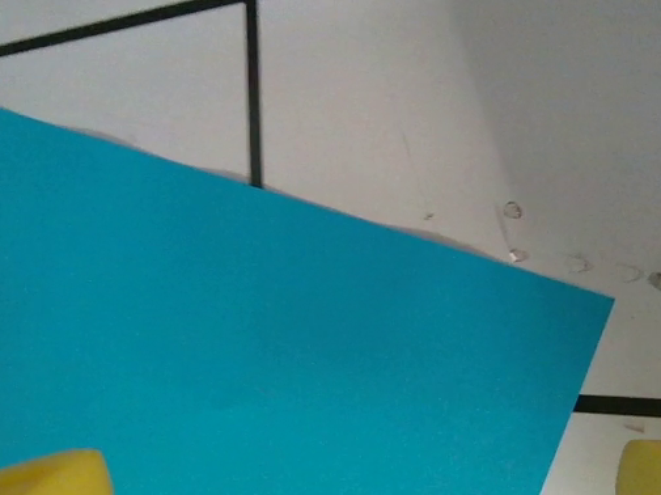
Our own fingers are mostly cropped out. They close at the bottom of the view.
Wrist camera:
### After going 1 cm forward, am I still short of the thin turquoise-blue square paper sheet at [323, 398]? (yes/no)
Yes.

